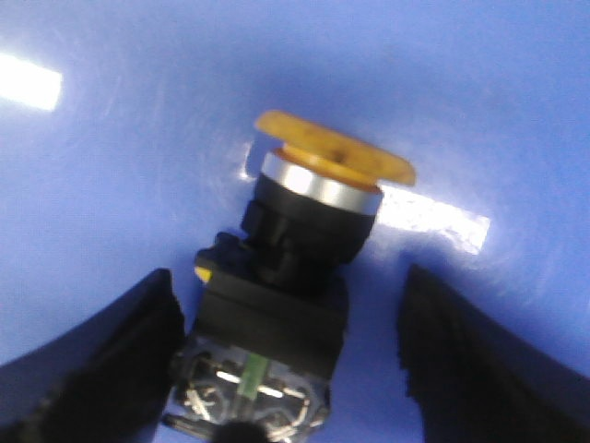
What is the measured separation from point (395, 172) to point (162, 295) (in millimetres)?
61

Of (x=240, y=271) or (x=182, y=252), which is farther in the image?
(x=182, y=252)

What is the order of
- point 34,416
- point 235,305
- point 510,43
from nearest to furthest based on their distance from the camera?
point 34,416 < point 235,305 < point 510,43

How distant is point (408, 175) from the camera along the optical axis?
108mm

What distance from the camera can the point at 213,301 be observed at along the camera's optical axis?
101 millimetres

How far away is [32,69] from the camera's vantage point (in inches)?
4.93

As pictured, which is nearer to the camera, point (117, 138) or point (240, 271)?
point (240, 271)

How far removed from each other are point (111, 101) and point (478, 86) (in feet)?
0.331

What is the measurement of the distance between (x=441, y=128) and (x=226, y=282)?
0.072 meters

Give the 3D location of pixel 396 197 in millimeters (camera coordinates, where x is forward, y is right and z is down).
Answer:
(127, 28, -1)

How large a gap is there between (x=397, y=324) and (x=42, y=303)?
0.101 meters

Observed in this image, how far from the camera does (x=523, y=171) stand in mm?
125

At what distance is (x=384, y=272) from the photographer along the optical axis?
0.423ft

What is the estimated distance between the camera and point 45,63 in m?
0.125

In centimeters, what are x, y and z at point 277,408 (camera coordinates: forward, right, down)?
(10.3, -0.4, 4.7)

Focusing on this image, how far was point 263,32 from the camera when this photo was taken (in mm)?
124

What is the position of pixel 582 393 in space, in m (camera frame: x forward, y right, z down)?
(0.067, 0.042, 0.028)

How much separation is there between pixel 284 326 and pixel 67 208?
0.073m

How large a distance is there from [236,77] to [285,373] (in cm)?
7.7

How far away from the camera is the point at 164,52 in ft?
0.408

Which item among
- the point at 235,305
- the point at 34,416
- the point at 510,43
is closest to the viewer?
the point at 34,416

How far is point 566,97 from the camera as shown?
0.122 meters
